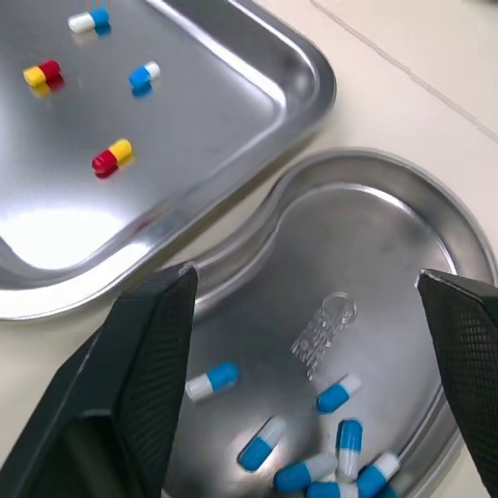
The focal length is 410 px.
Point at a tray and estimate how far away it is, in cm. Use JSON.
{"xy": [330, 256], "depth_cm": 18.9}
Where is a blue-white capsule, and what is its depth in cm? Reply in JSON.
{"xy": [341, 391], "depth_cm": 15.7}
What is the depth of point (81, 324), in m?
0.156
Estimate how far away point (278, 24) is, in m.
0.233
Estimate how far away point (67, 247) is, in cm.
17.3
